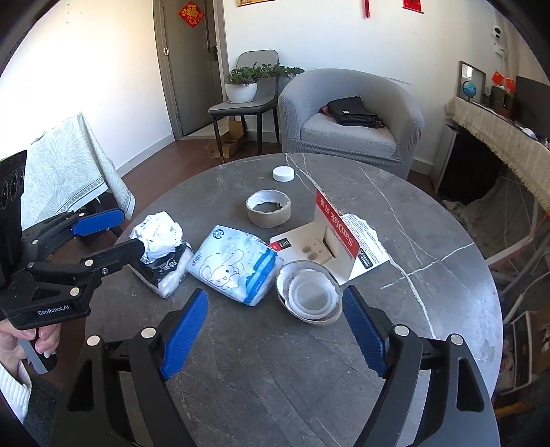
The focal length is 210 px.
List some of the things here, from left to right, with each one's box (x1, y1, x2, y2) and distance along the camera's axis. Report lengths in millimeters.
crumpled white tissue: [130, 211, 183, 264], 164 mm
black bag: [130, 240, 194, 298], 166 mm
blue tissue pack: [187, 226, 278, 306], 172 mm
gray chair: [208, 50, 280, 163], 1209 mm
potted green plant: [226, 64, 304, 103], 1095 mm
cardboard tape roll: [246, 190, 291, 228], 252 mm
SanDisk cardboard packaging: [270, 190, 389, 285], 164 mm
white bottle cap: [273, 166, 295, 182], 293 mm
gray chair: [279, 69, 424, 178], 825 mm
black bag: [328, 96, 384, 128], 988 mm

